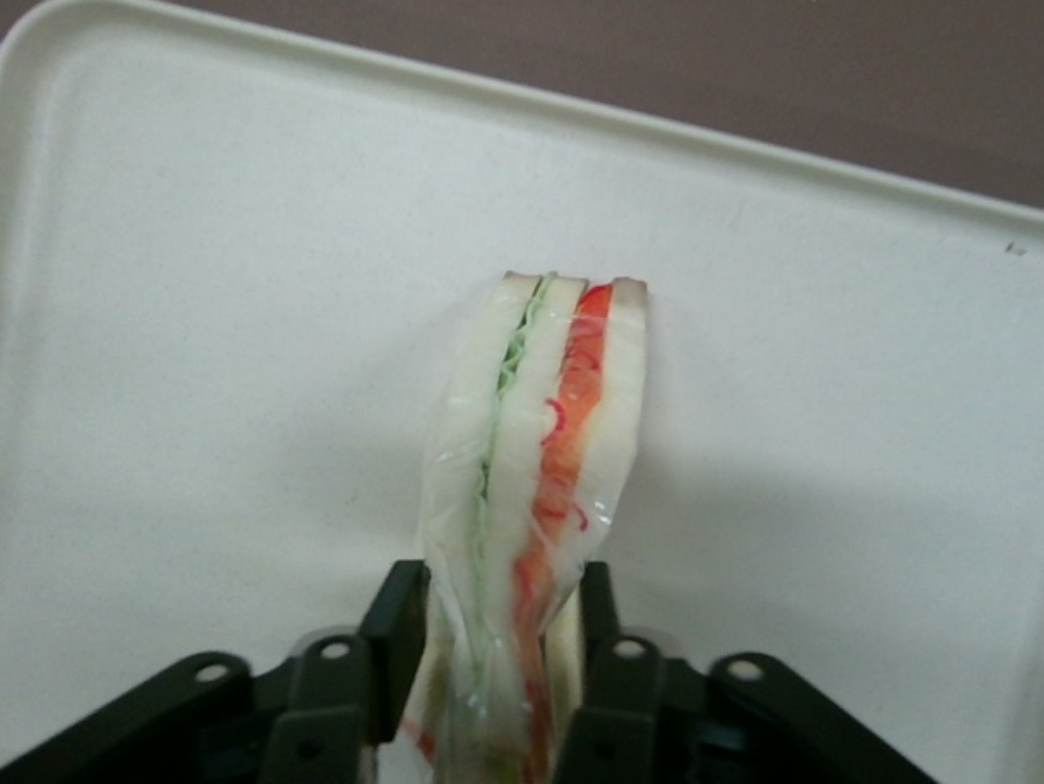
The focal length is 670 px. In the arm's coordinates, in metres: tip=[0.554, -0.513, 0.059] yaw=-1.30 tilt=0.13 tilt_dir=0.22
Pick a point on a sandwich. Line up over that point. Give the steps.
Sandwich: at (532, 476)
Going straight down, the gripper lands at: (503, 594)
Error right in the picture ≈ 0.007 m
Error up in the picture ≈ 0.030 m
Picture right, in the arm's axes = (cos(yaw), sin(yaw)) = (cos(-1.30), sin(-1.30)) = (0.267, -0.964)
Picture up, in the arm's axes = (-sin(yaw), cos(yaw)) = (0.964, 0.267)
Move = error right * picture right + error up * picture up = 0.007 * (0.267, -0.964) + 0.030 * (0.964, 0.267) = (0.031, 0.001) m
New position = tip + move = (0.554, -0.513) + (0.031, 0.001) = (0.585, -0.512) m
Distance to move = sqrt(0.031^2 + 0.001^2) = 0.031 m
Lined up before the move (within 0.02 m)? 0.031 >= 0.02, so no
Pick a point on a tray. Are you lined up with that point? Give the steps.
Tray: at (206, 302)
Going straight down, the gripper lands at: (503, 594)
Error right in the picture ≈ -0.099 m
Error up in the picture ≈ 0.077 m
Picture right, in the arm's axes = (cos(yaw), sin(yaw)) = (cos(-1.30), sin(-1.30)) = (0.267, -0.964)
Picture up, in the arm's axes = (-sin(yaw), cos(yaw)) = (0.964, 0.267)
Move = error right * picture right + error up * picture up = -0.099 * (0.267, -0.964) + 0.077 * (0.964, 0.267) = (0.048, 0.116) m
New position = tip + move = (0.554, -0.513) + (0.048, 0.116) = (0.602, -0.397) m
Distance to move = sqrt(0.048^2 + 0.116^2) = 0.126 m
Lined up (within 0.02 m)? 0.126 >= 0.02, so no
